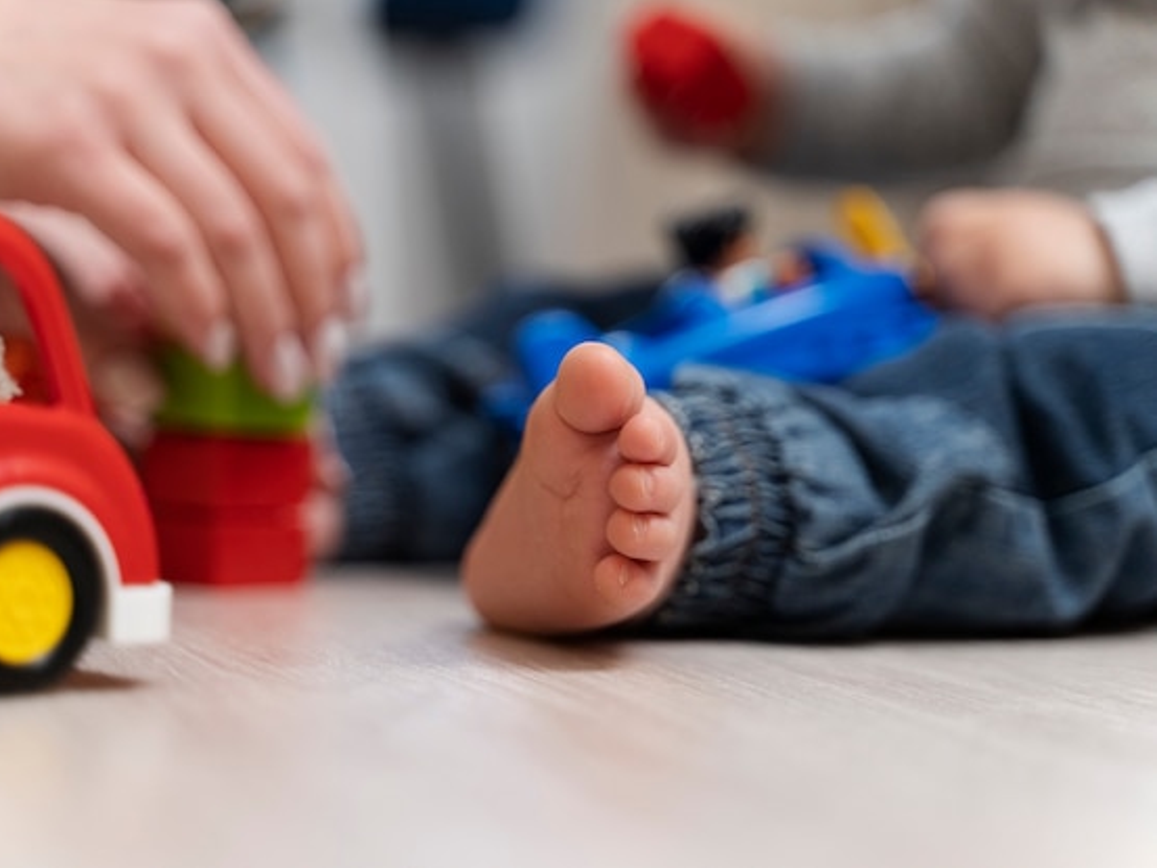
Let me know whether the blue toy near x=741, y=335 is farther from the camera than 100 cm.
A) No
B) Yes
A) No
Let me know whether the yellow toy wheel near x=17, y=603 is farther from the camera than 30 cm.
A) Yes
B) No
A) Yes
Let me know whether the surface at x=13, y=375 is farther from the camera than 90 cm.
A) Yes
B) No
B) No
Let me know whether the surface at x=572, y=444 is farther from the camera than 80 cm.
A) No
B) Yes
A) No
Let me know whether the surface at x=1047, y=339 is farther from the camera than 40 cm.
A) Yes
B) No
A) Yes
Let me know whether the surface at x=961, y=390 is farther from the camera than 34 cm.
A) No
B) Yes
B) Yes
Please determine how far apart the yellow toy wheel near x=17, y=603 and the blue toy near x=741, y=335 are.
A) 56 cm
B) 29 cm
C) 210 cm
D) 108 cm
B) 29 cm
Based on this photo, what's the distance between the surface at x=572, y=444 and the surface at x=13, y=375?
A) 9 cm
B) 13 cm
B) 13 cm
